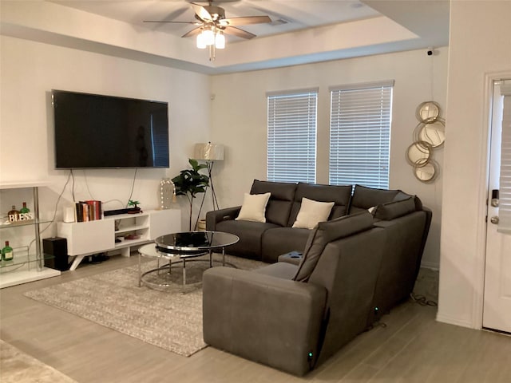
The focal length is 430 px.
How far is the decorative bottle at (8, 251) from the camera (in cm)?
471.1
